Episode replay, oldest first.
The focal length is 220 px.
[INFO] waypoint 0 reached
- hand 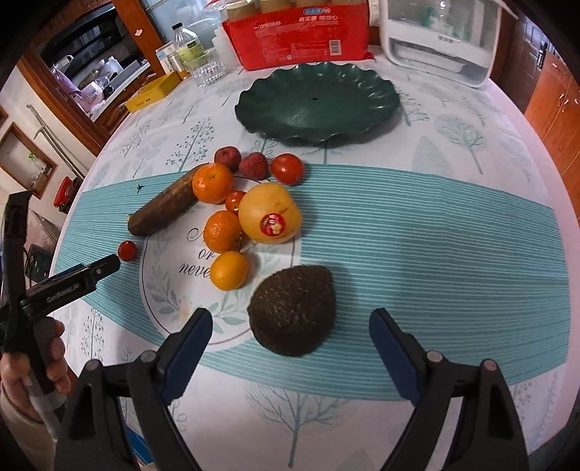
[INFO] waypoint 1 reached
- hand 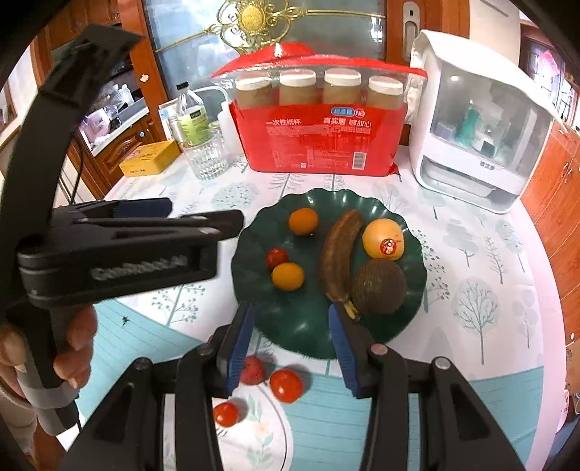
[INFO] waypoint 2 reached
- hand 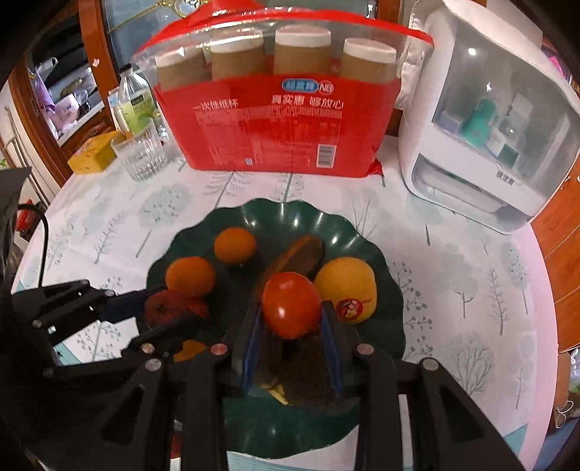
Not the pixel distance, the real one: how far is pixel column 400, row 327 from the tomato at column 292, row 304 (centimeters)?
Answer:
11.4 cm.
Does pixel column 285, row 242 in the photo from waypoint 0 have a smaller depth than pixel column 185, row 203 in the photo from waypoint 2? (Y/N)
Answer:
Y.
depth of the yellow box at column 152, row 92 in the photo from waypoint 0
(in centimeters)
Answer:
42.2 cm.
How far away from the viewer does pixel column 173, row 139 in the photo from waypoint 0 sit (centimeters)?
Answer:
32.5 cm.
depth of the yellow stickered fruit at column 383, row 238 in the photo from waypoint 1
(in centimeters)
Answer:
24.1 cm.
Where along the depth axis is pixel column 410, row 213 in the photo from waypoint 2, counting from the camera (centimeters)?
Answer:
25.6 cm.
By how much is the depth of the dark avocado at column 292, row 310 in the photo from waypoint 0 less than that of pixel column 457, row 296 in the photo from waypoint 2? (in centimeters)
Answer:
6.5 cm.
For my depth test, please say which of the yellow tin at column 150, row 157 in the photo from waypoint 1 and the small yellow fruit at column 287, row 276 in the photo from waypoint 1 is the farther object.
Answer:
The yellow tin.
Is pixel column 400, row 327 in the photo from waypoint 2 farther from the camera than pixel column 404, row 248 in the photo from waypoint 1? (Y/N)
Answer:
N.
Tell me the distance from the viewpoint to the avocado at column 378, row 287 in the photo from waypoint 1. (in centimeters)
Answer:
19.9 cm.
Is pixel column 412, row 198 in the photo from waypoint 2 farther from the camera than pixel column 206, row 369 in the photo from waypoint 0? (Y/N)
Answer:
Y.
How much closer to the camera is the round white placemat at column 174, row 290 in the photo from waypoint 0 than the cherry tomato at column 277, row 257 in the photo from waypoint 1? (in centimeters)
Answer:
5.3 cm.
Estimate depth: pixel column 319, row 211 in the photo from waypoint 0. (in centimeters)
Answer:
21.2 cm.
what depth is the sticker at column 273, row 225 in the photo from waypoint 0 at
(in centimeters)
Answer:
17.2 cm.
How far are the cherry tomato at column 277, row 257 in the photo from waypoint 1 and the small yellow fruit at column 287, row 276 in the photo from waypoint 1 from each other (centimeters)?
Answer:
3.2 cm.
